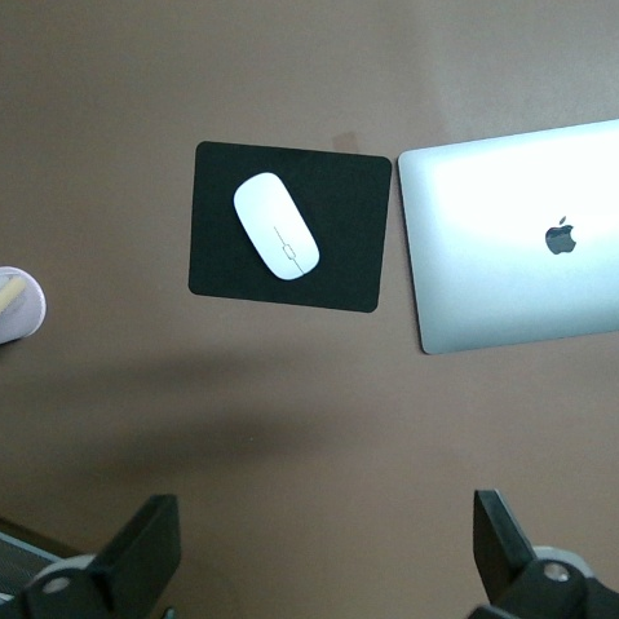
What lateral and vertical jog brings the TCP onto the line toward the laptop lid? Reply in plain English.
It needs 21.8 centimeters right and 11.5 centimeters up.
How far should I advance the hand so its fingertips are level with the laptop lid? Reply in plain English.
35.5 centimeters or so.
